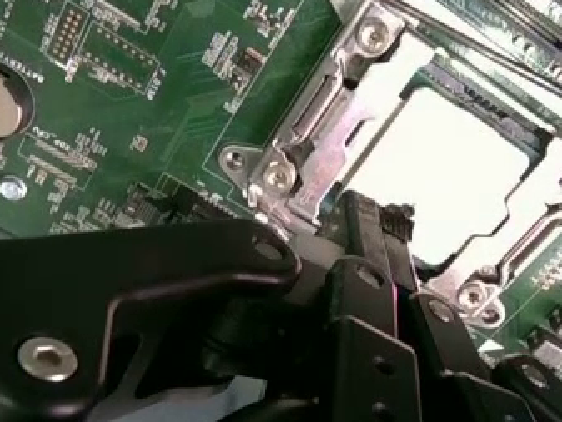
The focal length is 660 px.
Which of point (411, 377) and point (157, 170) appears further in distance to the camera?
point (157, 170)

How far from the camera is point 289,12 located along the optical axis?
0.17 meters

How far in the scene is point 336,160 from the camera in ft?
0.59

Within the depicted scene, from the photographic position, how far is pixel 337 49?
0.559ft

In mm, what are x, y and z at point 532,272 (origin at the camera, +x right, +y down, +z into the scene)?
(77, 19, 197)

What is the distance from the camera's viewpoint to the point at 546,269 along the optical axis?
0.643 ft

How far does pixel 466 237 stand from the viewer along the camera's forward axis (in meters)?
0.19

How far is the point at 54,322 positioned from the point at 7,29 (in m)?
0.13

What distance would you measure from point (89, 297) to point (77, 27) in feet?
0.39

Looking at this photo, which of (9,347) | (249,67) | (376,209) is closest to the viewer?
(9,347)

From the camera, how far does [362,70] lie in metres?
0.17

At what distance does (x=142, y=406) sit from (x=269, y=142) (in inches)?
3.92

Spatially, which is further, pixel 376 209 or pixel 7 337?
pixel 376 209

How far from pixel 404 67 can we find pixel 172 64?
0.06 meters

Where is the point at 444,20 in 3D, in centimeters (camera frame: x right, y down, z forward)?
(4.1, -4.7, 16.6)

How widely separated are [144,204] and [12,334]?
4.77 inches

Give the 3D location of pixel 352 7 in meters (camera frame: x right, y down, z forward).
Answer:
(0.018, -0.050, 0.168)

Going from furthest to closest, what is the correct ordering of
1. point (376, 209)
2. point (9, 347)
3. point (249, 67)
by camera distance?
point (249, 67) → point (376, 209) → point (9, 347)

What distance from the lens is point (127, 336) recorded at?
0.301 feet

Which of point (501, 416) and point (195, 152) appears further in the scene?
point (195, 152)

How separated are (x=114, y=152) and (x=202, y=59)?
0.04 meters

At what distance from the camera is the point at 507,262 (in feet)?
0.63

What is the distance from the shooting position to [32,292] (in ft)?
0.26
